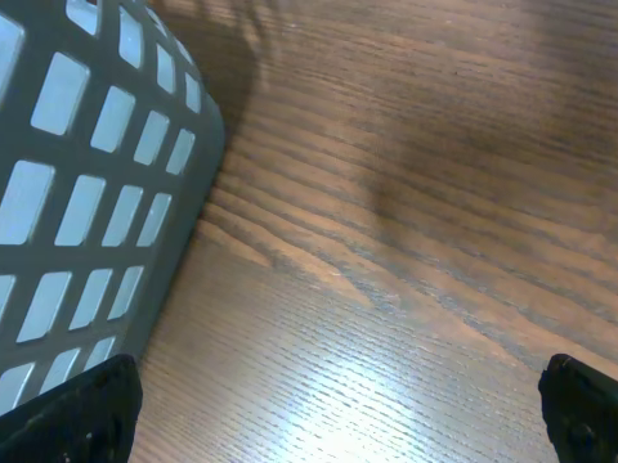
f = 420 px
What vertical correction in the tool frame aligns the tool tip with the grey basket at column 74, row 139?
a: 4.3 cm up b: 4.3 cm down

a: 4.3 cm up

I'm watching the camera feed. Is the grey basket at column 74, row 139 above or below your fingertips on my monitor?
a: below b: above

b: above

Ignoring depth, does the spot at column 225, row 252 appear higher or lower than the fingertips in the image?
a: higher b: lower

a: higher

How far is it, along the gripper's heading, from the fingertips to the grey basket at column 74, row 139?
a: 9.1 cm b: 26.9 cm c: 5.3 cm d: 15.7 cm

c: 5.3 cm

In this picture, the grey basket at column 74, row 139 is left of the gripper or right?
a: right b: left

b: left

